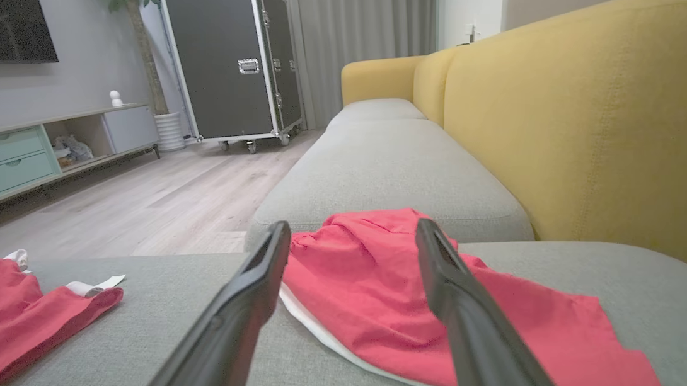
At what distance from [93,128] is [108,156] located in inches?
9.28

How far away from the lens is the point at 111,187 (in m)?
2.098

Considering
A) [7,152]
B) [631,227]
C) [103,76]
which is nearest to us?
[631,227]

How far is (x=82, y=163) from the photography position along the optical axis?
2127 mm

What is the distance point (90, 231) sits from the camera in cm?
147.2

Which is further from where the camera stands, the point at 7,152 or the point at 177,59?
the point at 177,59

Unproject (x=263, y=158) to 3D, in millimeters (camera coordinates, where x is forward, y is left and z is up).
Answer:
(2481, 632, 271)

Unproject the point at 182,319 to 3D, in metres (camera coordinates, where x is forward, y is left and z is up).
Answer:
(0.293, 0.154, -0.121)

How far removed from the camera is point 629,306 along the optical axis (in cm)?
26.8

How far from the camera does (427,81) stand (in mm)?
1825

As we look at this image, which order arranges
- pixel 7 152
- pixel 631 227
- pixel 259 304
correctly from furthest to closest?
pixel 7 152
pixel 631 227
pixel 259 304

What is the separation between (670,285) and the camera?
0.972 feet

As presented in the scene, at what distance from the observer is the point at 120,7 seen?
9.466 ft

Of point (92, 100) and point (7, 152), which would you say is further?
point (92, 100)

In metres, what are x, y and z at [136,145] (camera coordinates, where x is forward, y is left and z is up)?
(2.541, 1.674, 0.387)

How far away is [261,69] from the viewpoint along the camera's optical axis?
242.1cm

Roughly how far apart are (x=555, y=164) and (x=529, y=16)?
108.2cm

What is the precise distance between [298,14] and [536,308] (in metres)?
3.622

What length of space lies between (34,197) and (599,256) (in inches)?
116.73

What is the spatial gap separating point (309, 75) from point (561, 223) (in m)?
3.296

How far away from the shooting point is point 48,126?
2157 millimetres

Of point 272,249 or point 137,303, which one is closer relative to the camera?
point 272,249

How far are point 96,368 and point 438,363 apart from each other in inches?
10.67
